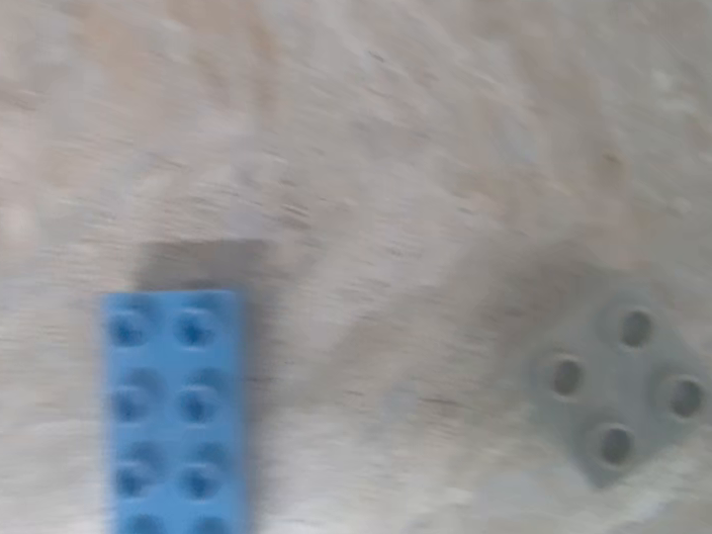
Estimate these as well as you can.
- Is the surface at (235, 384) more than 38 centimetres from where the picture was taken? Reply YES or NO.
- NO
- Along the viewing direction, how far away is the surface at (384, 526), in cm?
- 17.4 centimetres, roughly.
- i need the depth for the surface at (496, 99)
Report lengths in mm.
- It's 170 millimetres away.
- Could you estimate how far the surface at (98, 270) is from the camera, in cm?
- Roughly 17.4 centimetres from the viewpoint.
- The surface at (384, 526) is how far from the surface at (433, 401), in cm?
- Roughly 3.2 centimetres in a straight line.
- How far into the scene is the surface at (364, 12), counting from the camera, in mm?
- About 170 millimetres.
